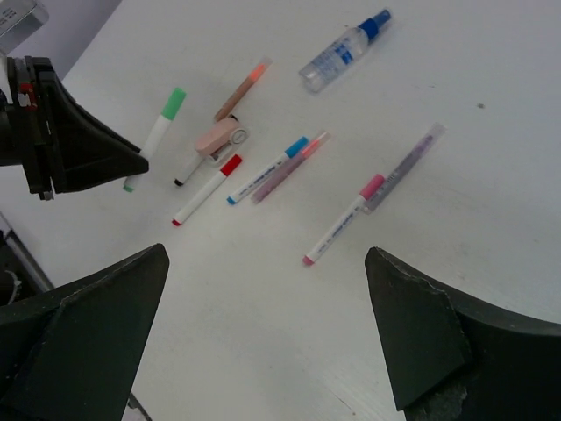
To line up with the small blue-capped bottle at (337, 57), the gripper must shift right.
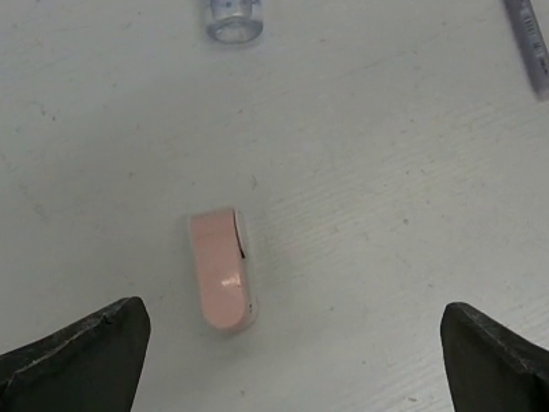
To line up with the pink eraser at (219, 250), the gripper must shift left.
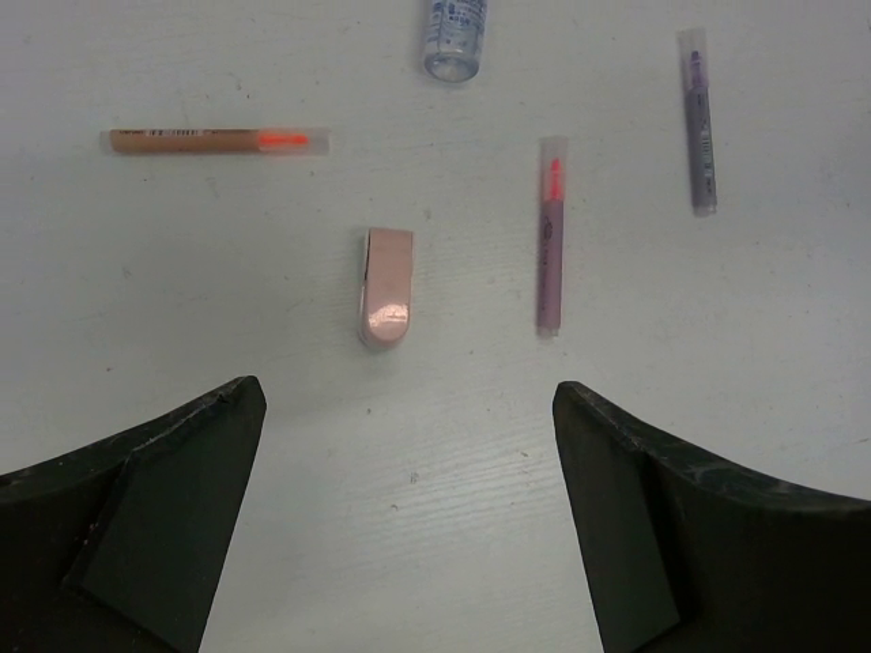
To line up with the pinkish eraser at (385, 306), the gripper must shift left.
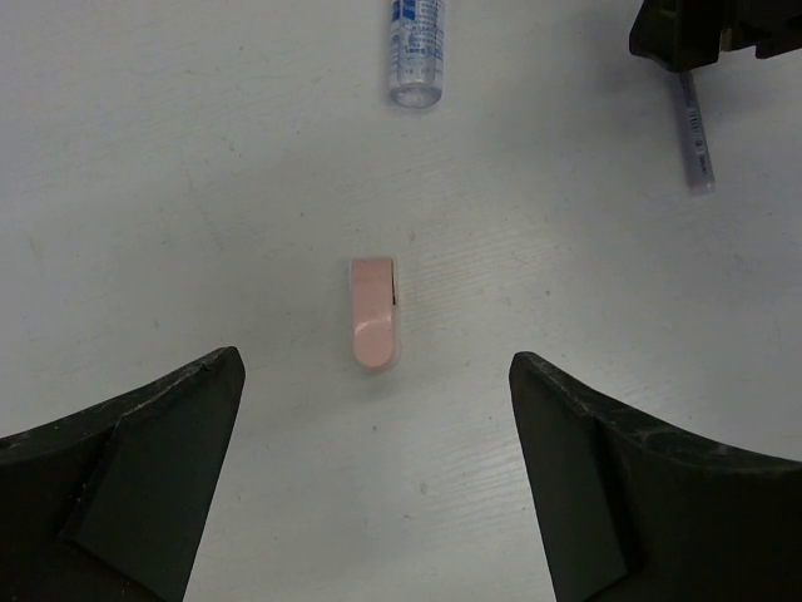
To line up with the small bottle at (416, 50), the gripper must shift right.
